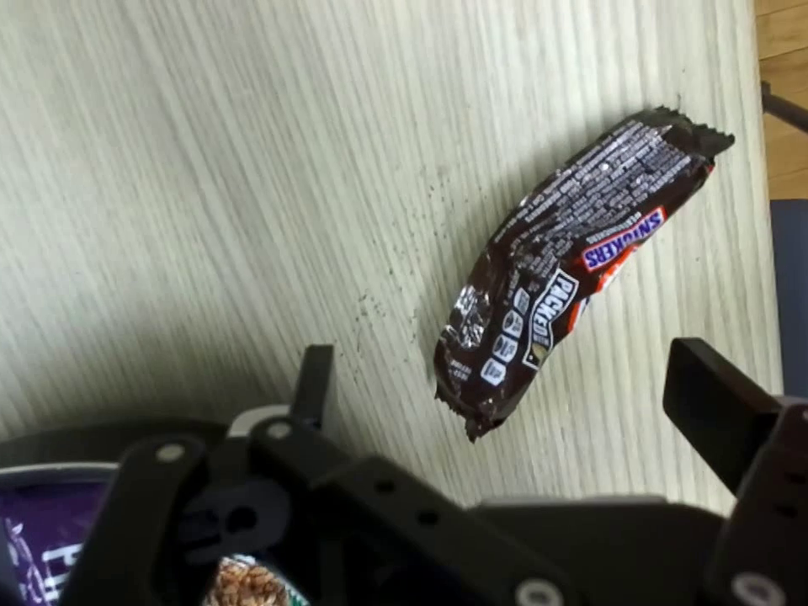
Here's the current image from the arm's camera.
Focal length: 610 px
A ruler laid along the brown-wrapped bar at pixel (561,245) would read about 12.3 cm.
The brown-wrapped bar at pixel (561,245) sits 20.4 cm from the camera.
